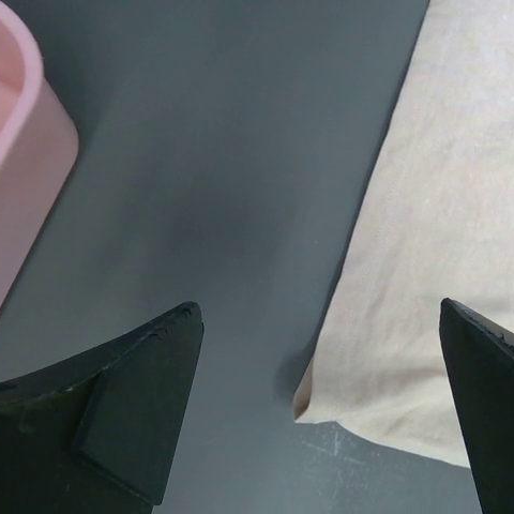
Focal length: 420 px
The sideways correction needed to align the end effector with the tan cloth located at (509, 202) is 4.9 inches to the right.
Along the camera's viewing axis, the tan cloth located at (509, 202) is 10.8 inches out.
